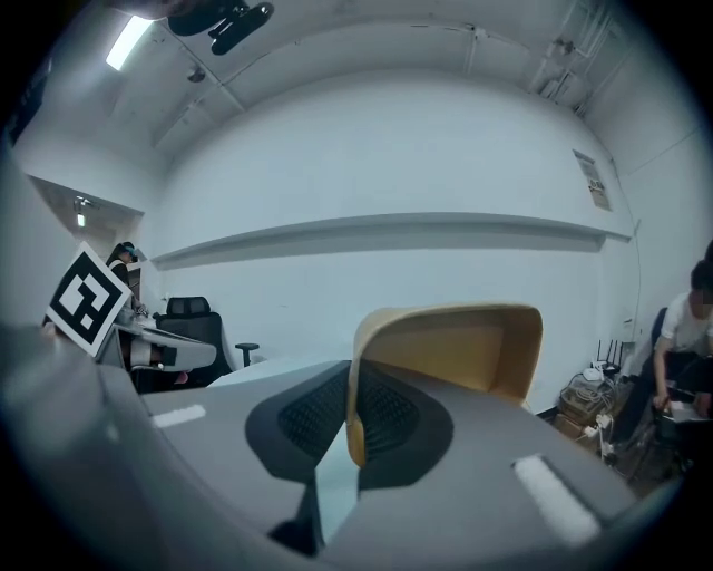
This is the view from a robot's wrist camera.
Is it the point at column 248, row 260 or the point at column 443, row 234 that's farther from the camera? point at column 248, row 260
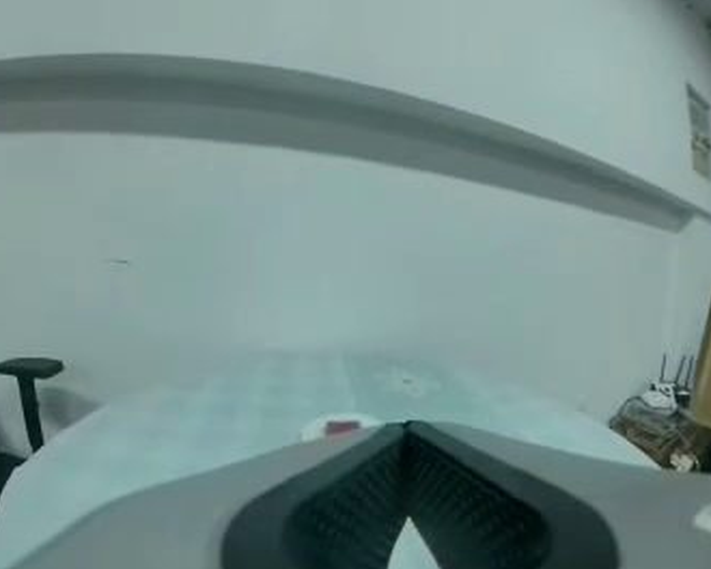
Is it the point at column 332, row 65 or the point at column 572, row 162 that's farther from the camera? point at column 572, row 162
